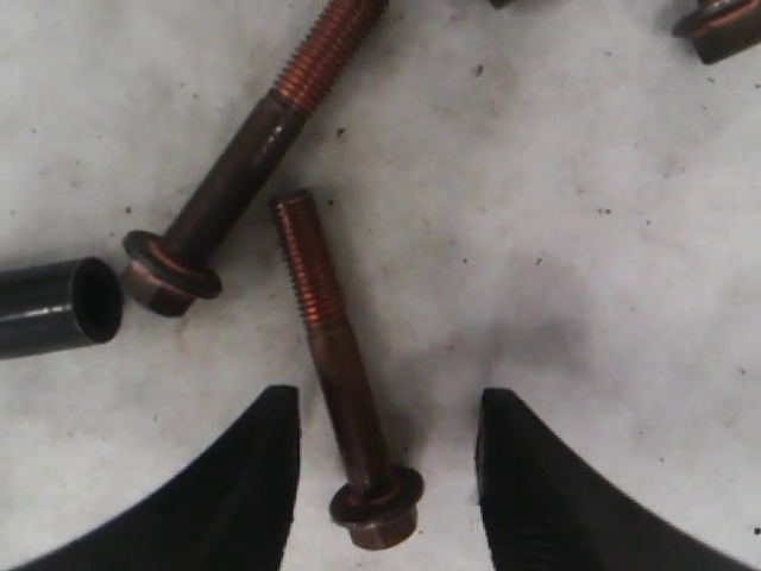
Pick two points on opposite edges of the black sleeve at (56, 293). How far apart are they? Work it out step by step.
Physical size ≈ 1.7 cm
Edge pixels: (51, 263), (65, 349)
Size in pixels = √((65 − 51)² + (349 − 263)²) = 87 px
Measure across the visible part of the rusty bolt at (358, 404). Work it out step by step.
Physical size ≈ 6.0 cm
Edge pixels: (330, 254), (386, 547)
Size in pixels = √((386 − 330)² + (547 − 254)²) = 298 px
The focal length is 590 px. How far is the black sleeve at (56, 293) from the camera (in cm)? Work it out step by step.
Distance = focal length × physical size / size in pixels = 590 × 1.7 / 87 = 11.5 cm
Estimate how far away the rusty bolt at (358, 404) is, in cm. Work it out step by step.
Distance = focal length × physical size / size in pixels = 590 × 6.0 / 298 = 11.9 cm
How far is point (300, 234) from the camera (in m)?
0.115
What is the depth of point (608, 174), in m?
0.118
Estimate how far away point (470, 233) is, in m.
0.121
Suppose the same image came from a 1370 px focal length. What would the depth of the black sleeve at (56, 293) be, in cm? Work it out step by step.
Distance = focal length × physical size / size in pixels = 1370 × 1.7 / 87 = 26.8 cm
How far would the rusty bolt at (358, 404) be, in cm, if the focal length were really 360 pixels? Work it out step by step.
Distance = focal length × physical size / size in pixels = 360 × 6.0 / 298 = 7.2 cm
